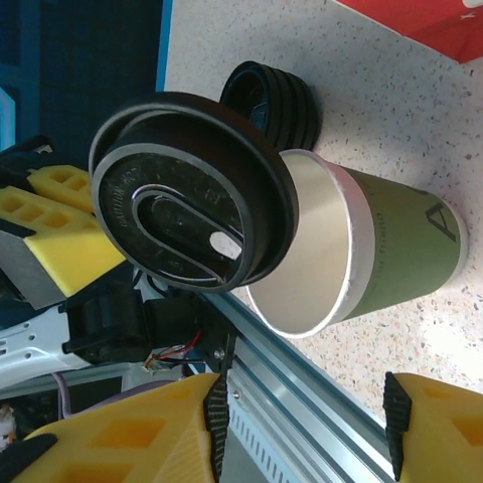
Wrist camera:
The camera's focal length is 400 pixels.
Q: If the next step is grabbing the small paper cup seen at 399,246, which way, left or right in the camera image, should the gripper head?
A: right
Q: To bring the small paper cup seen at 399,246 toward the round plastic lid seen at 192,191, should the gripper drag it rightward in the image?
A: no
